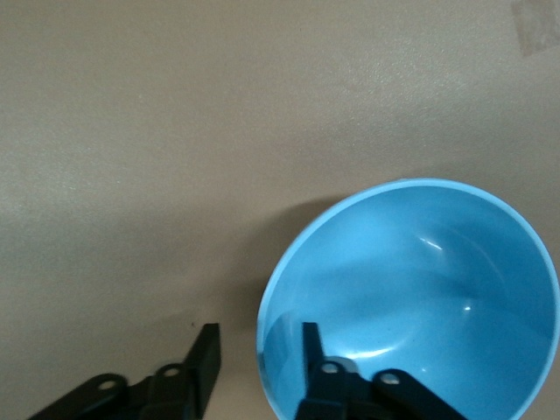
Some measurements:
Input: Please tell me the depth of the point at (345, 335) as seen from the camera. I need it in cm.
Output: Roughly 18.9 cm from the viewpoint.
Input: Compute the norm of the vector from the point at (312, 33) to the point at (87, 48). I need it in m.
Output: ~0.112 m
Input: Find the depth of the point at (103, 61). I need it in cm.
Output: 16.6 cm.
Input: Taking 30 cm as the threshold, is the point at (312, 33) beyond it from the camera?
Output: no
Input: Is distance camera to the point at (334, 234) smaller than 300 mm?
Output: yes
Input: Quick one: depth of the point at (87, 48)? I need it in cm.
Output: 16.5 cm, roughly.
